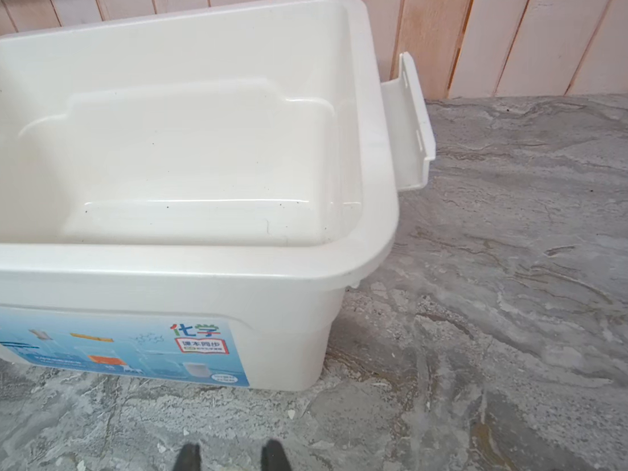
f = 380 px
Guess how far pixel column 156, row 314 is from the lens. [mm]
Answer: 180 millimetres.
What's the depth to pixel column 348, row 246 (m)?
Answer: 0.141 metres.
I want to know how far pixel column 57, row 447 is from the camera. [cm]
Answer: 24.2 centimetres.
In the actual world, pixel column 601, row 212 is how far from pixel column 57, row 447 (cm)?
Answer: 47.9 centimetres.
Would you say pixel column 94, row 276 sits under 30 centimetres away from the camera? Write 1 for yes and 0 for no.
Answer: 1
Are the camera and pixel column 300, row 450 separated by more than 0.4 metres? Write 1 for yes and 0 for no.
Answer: 0
